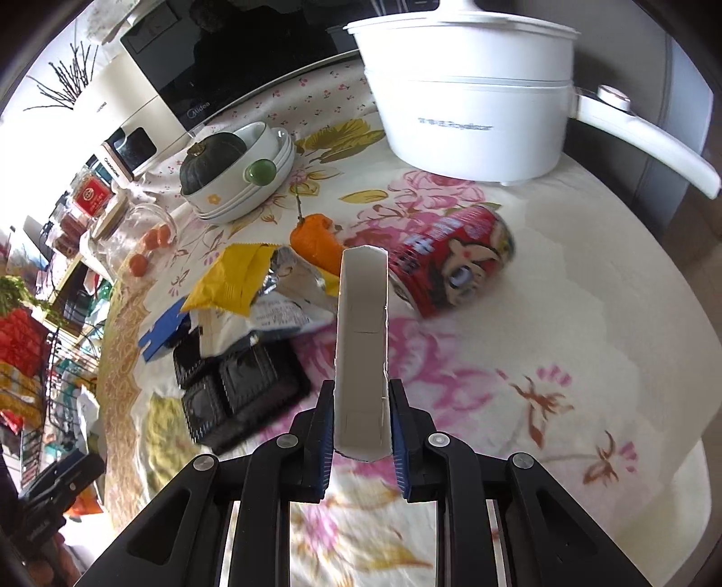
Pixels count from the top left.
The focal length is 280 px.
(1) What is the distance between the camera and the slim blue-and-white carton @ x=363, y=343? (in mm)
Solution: The z-distance from the camera to the slim blue-and-white carton @ x=363, y=343 is 108 mm.
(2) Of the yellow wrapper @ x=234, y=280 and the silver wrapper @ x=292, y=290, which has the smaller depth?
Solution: Checking the yellow wrapper @ x=234, y=280 against the silver wrapper @ x=292, y=290, the one with less depth is the yellow wrapper.
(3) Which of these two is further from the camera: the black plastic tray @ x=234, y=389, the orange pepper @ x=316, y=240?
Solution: Between the black plastic tray @ x=234, y=389 and the orange pepper @ x=316, y=240, the object deeper in the scene is the orange pepper.
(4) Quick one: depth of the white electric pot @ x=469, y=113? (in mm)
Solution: The picture puts the white electric pot @ x=469, y=113 at a depth of 166 mm.
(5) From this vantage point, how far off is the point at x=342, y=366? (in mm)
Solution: The point at x=342, y=366 appears at a camera distance of 104 mm.
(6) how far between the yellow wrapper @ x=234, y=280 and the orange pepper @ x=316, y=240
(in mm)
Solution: The estimated distance from the orange pepper @ x=316, y=240 to the yellow wrapper @ x=234, y=280 is 79 mm.
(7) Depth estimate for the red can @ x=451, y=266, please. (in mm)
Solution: The camera depth at the red can @ x=451, y=266 is 161 mm.
